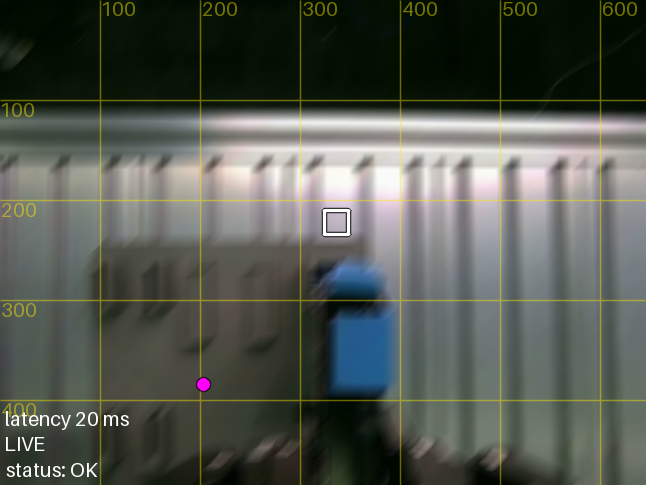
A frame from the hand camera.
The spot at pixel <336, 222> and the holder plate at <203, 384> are 6 inches apart.
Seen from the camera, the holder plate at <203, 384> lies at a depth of 12 inches.
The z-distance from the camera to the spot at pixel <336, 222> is 12 inches.
